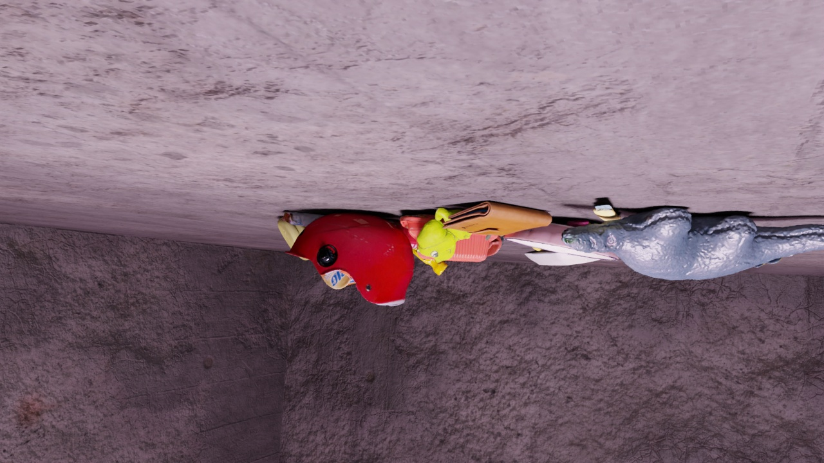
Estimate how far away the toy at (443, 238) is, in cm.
95.2
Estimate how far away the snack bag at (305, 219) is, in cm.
115.4
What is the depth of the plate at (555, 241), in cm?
100.9
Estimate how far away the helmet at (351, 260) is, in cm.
108.4
